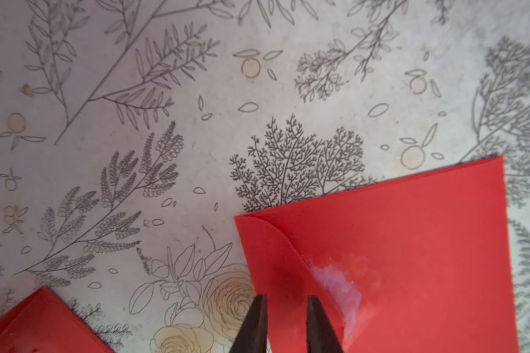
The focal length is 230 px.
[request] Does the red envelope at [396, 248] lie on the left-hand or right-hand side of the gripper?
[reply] Right
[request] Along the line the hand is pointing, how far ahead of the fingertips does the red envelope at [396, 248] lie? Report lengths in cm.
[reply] Roughly 1.4 cm
